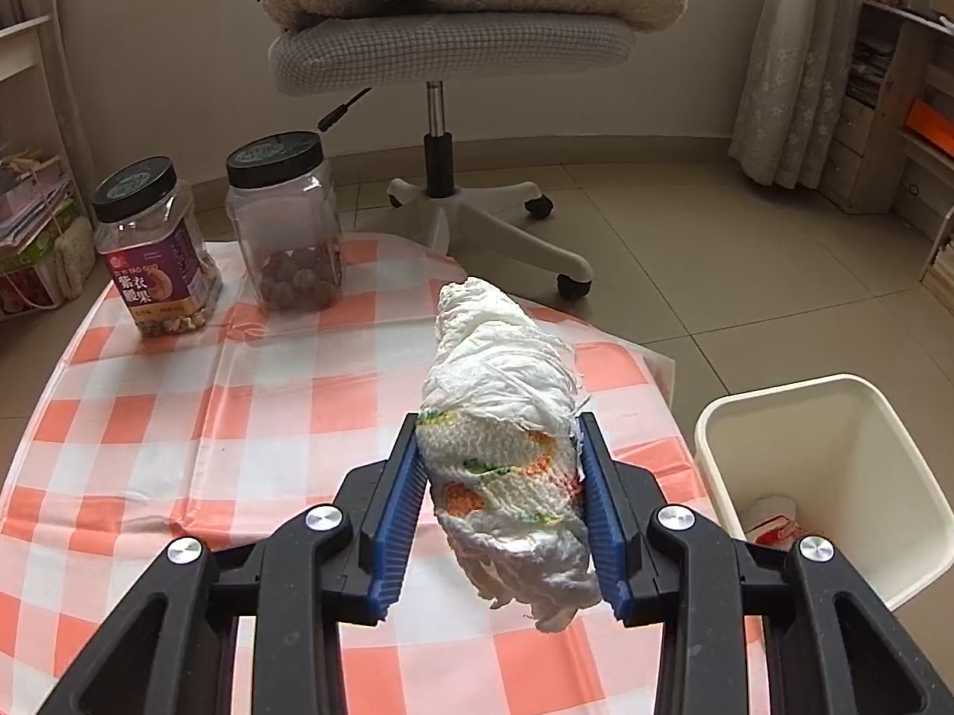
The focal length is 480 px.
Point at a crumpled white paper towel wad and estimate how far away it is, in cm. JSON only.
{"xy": [503, 419], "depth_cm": 9.8}
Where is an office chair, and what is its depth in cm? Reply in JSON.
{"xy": [449, 25], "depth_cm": 44.8}
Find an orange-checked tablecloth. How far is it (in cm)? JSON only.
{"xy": [201, 419], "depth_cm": 34.1}
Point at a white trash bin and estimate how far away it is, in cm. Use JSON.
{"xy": [828, 481], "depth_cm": 41.4}
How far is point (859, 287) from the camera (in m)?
0.94
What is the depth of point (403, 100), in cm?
119.0
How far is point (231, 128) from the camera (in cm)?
108.6
